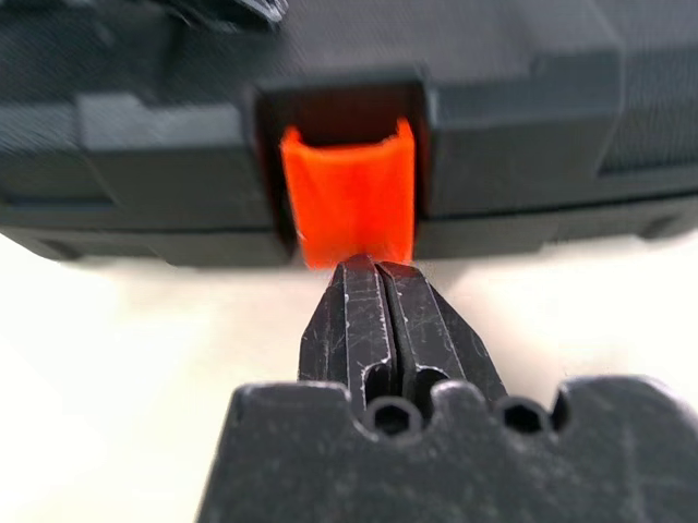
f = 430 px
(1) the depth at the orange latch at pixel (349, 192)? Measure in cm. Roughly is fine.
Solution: 8 centimetres
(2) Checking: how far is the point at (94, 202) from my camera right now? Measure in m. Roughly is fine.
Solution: 0.10 metres
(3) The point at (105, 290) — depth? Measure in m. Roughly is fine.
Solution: 0.14 metres
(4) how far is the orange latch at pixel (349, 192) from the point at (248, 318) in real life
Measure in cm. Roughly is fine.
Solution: 6 centimetres
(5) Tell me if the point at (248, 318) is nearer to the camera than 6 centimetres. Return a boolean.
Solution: false
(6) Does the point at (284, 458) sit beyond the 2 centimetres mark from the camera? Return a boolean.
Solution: true
